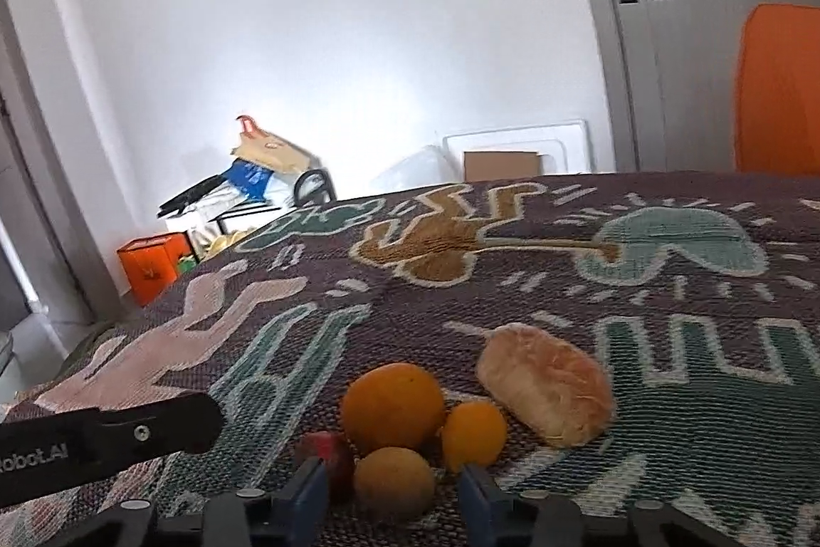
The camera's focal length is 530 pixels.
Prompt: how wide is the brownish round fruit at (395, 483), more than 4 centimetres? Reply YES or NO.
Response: NO

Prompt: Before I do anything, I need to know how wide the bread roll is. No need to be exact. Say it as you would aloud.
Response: four centimetres

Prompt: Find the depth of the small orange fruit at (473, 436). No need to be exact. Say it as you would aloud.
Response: eighteen centimetres

